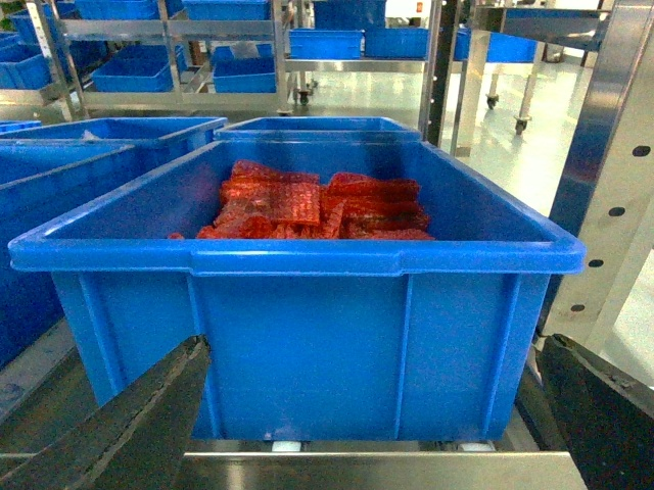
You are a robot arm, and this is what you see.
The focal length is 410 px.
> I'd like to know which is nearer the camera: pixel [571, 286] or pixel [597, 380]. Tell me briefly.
pixel [597, 380]
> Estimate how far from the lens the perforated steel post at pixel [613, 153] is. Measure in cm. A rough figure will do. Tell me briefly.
I'd estimate 31 cm.
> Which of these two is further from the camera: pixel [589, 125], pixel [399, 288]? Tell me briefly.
My answer is pixel [589, 125].
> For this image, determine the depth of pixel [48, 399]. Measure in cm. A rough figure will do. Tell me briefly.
That's 35 cm.
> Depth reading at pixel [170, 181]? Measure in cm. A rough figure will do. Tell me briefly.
Roughly 45 cm.
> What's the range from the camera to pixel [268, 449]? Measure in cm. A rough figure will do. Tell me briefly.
It's 31 cm away.
